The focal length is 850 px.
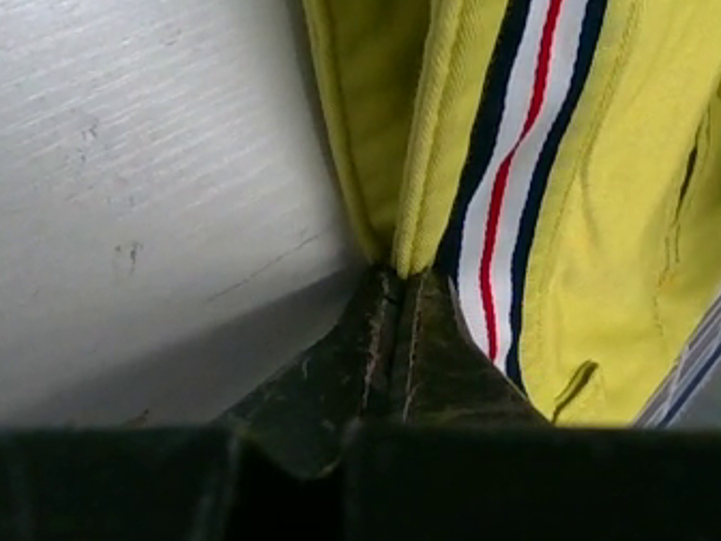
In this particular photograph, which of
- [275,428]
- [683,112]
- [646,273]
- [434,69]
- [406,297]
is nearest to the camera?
[275,428]

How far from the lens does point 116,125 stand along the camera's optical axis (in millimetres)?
94

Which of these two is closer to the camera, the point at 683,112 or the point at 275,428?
the point at 275,428

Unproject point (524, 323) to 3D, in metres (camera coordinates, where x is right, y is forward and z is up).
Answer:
(0.035, 0.176, -0.011)

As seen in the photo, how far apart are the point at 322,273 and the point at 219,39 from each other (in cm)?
5.1

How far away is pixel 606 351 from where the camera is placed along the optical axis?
0.746 ft

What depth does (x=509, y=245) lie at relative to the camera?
0.151 metres

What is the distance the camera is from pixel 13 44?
81 millimetres

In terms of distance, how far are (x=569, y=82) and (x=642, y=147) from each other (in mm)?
50

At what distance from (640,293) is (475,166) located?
117 mm

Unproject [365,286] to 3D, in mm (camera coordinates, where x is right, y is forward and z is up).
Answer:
(1, 133, -2)

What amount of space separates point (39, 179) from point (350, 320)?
0.044 m

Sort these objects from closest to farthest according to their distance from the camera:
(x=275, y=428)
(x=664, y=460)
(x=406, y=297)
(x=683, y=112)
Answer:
(x=664, y=460)
(x=275, y=428)
(x=406, y=297)
(x=683, y=112)

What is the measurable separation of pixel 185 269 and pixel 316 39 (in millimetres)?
35

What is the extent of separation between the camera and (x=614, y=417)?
251mm

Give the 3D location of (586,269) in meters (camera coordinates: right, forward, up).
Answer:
(0.051, 0.188, 0.000)

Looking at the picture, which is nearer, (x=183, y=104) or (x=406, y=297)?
(x=183, y=104)

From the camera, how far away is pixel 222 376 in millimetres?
133

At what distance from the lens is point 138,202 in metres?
0.103

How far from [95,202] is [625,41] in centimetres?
8.9

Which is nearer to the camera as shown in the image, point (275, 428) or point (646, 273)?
point (275, 428)

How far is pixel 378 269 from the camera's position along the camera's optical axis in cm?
14.3

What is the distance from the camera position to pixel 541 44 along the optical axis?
0.117 meters
